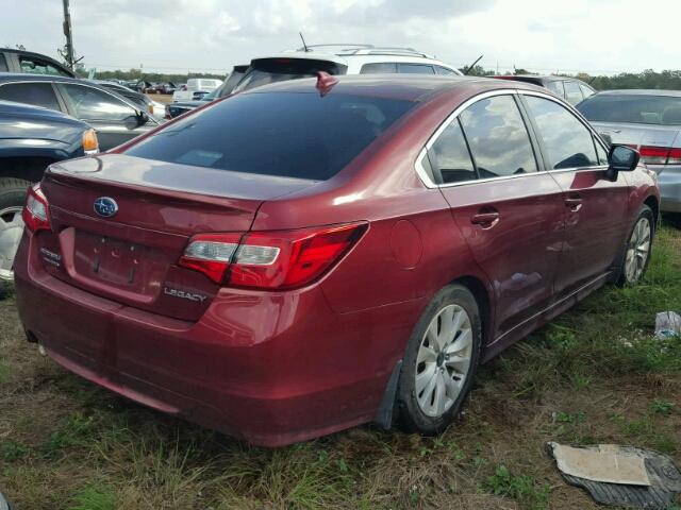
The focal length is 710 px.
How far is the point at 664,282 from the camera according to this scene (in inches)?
211

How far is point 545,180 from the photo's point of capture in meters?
3.63

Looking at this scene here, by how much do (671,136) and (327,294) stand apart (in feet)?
18.6

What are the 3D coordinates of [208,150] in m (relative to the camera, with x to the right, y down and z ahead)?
(-0.56, -0.44, 3.01)

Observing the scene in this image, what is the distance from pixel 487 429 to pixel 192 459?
1274mm

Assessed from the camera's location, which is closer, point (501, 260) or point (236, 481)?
point (236, 481)

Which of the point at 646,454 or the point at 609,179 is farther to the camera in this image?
the point at 609,179

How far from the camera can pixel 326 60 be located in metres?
7.50

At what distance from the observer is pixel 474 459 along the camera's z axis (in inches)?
112

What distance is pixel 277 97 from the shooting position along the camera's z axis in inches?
135

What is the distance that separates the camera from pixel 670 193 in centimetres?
674

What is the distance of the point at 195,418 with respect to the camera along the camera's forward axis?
246 centimetres

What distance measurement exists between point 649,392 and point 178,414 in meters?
2.37

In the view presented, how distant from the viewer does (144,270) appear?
2.48 metres

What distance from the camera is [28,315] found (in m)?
2.94

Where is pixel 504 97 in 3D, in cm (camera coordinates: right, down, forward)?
(83, -80, 361)

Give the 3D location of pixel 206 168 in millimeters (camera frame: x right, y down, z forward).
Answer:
(-525, -341, 2795)

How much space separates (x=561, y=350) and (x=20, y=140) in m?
3.61

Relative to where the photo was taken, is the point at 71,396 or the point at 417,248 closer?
the point at 417,248

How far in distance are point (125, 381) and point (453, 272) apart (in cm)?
132

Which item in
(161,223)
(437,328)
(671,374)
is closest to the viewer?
(161,223)

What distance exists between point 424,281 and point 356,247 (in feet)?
1.24

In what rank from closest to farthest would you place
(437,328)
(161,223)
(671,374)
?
(161,223)
(437,328)
(671,374)
